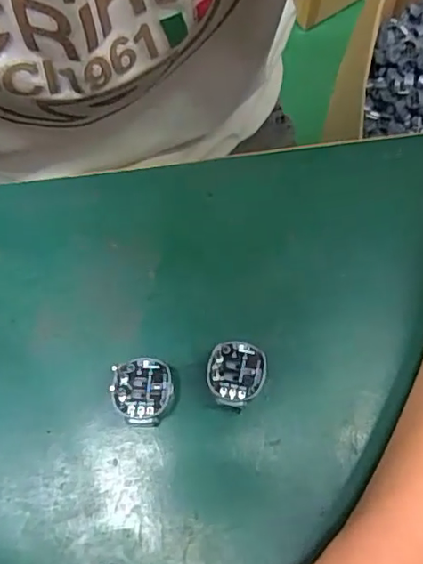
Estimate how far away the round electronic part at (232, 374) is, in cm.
24.7
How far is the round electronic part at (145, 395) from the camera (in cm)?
24.4
